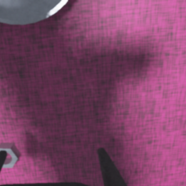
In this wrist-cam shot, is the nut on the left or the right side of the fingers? left
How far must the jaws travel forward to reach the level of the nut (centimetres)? approximately 5.3cm
